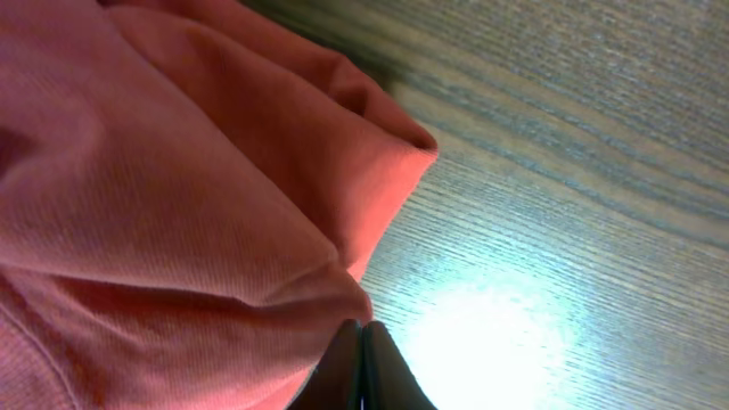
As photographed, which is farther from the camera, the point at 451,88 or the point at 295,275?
the point at 451,88

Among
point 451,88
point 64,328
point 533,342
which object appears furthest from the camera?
point 533,342

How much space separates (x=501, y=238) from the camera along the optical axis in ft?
0.492

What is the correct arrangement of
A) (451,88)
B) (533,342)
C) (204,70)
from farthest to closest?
(533,342) → (451,88) → (204,70)

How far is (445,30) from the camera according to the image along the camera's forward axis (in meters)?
0.127

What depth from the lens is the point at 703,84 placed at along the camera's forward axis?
13.0 centimetres

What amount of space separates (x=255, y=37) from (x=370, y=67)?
40 millimetres

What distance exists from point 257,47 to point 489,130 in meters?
0.087

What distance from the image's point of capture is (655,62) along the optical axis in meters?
0.128

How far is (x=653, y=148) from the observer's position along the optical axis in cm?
13.7

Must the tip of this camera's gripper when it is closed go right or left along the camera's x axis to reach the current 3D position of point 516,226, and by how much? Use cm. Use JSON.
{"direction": "right", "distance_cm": 6.3}

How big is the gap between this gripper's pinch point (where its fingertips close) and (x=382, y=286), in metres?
0.065

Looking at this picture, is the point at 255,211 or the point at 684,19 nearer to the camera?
the point at 255,211

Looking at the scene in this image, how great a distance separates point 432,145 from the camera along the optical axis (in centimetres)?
11.2

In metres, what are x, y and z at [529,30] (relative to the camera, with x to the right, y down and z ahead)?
(0.058, -0.060, 0.126)

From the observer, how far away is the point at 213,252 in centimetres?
8.5

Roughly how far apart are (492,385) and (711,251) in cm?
10.7

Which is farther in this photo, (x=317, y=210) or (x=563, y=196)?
(x=563, y=196)

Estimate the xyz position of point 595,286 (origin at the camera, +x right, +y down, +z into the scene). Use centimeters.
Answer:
(9.9, 3.5, 15.5)

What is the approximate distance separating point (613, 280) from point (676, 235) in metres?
0.029

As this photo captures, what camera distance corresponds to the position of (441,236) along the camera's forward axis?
151 millimetres

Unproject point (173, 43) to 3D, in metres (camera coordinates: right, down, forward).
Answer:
(-0.056, -0.047, 0.109)

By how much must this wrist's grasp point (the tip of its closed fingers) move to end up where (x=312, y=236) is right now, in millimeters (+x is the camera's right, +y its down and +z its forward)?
(-13, -26, 2)

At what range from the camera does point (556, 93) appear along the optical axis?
5.21 inches

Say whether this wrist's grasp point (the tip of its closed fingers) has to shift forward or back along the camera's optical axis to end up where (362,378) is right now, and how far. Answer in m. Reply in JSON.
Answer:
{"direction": "back", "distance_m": 0.022}

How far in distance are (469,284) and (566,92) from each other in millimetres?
83

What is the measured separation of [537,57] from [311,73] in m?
0.079
